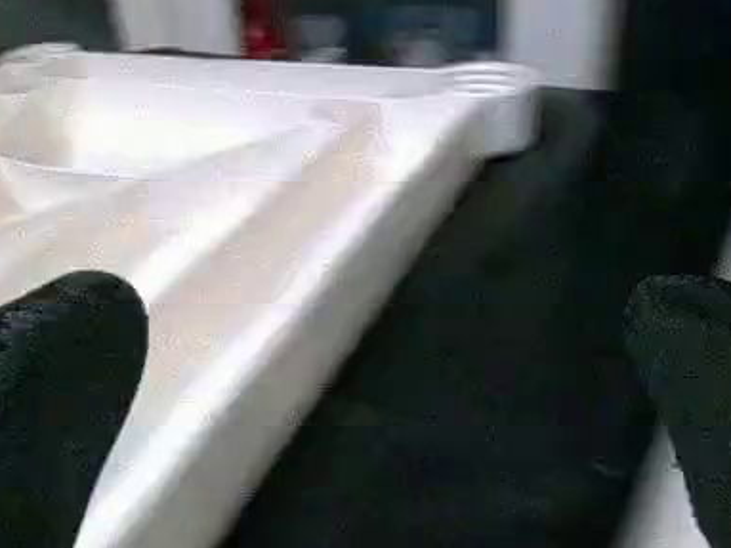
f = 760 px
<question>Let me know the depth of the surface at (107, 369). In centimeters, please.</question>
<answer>8.6 cm</answer>
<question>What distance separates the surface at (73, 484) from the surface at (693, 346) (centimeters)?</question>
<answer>7.0 cm</answer>
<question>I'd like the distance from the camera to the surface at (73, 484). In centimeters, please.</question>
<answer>7.9 cm</answer>
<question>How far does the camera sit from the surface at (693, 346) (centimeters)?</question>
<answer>8.7 cm</answer>
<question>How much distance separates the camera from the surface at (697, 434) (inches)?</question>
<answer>3.5 in</answer>
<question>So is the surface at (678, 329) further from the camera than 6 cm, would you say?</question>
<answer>yes</answer>
